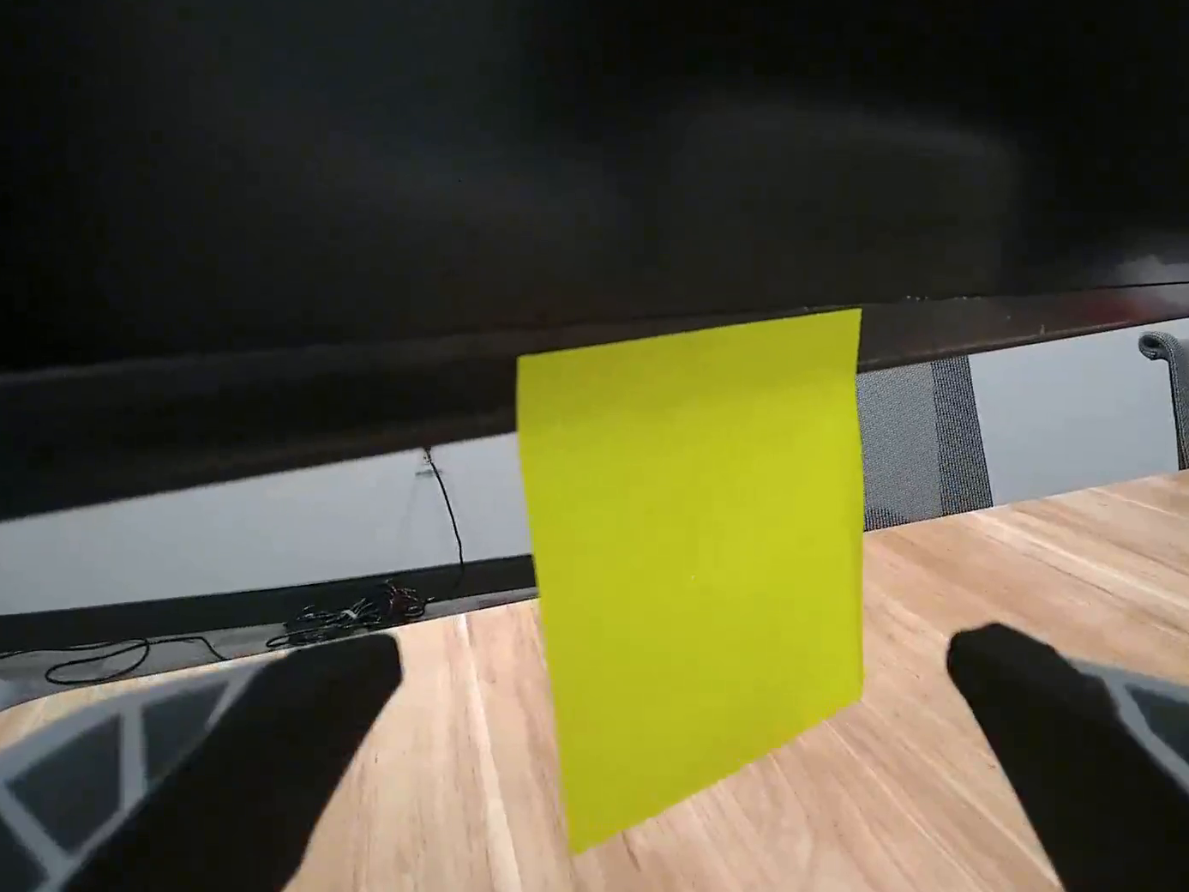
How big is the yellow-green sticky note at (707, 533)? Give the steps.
Actual span ≈ 7.7 cm
Opposite edges: (682, 333), (737, 767)
Span in pixels = √((737 - 682)² + (767 - 333)²) = 437 px
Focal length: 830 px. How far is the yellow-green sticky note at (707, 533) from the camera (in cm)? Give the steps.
Distance from the camera = focal length × actual span / span in pixels = 830 × 7.7 / 437 = 14.6 cm
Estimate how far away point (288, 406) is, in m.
0.09
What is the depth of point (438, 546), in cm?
236.3
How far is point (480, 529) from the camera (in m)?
2.39
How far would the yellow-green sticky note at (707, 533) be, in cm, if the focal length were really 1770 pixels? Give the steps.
Distance from the camera = focal length × actual span / span in pixels = 1770 × 7.7 / 437 = 31.2 cm
